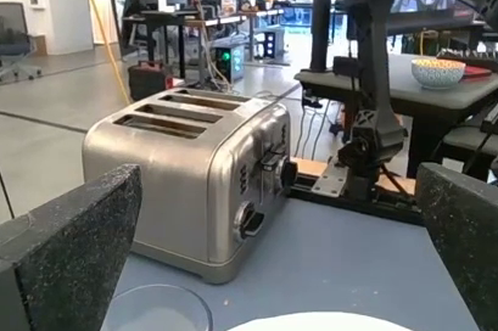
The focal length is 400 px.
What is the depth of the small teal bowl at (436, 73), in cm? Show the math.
Actual size ~ 12.2 cm
Opposite edges: (413, 74), (463, 74)
Apparent size = 463 - 413 = 50 px
Depth = focal length * actual size / apparent size = 400 * 12.2 / 50 = 97.6 cm
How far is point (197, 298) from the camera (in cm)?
51.0
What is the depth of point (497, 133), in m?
1.026
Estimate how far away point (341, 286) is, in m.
0.557
